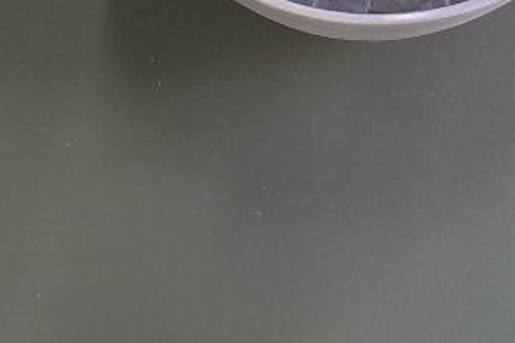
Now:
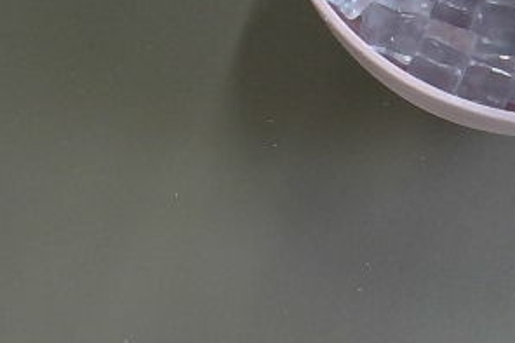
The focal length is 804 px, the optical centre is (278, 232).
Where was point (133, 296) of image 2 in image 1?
[39, 250]
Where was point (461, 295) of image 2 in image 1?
[357, 204]
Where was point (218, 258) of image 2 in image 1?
[118, 202]
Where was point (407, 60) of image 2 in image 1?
out of view
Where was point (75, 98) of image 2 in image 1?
out of view
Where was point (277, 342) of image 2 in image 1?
[186, 274]
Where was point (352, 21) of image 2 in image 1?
out of view
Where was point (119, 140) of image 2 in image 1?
[4, 98]
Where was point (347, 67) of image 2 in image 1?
out of view
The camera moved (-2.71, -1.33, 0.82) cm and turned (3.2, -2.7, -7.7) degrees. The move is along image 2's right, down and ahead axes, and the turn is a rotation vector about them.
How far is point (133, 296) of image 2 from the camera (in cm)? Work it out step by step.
Same point in image 1: (39, 250)
Lens distortion: small
Without the rotation = (39, 250) rotated by (-3.2, 2.7, 7.7) degrees = (76, 265)
Disparity in x = 76 − 133 = -57 px
Pixels from centre = 76 − 278 = -202 px
Depth = (focal length × move right − pixels from centre × move ahead) ÷ disparity = (804 × (-2.71) − (-202) × 0.82) ÷ (-57) = (-2178.84 − (-165.64)) ÷ (-57) = -2013.2 ÷ (-57) = 35.3 cm
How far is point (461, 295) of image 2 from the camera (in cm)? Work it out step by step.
Same point in image 1: (357, 204)
Lens distortion: small
Without the rotation = (357, 204) rotated by (-3.2, 2.7, 7.7) degrees = (395, 262)
Disparity in x = 395 − 461 = -66 px
Pixels from centre = 395 − 278 = 117 px
Depth = (focal length × move right − pixels from centre × move ahead) ÷ disparity = (804 × (-2.71) − 117 × 0.82) ÷ (-66) = (-2178.84 − 95.94) ÷ (-66) = -2274.78 ÷ (-66) = 34.5 cm
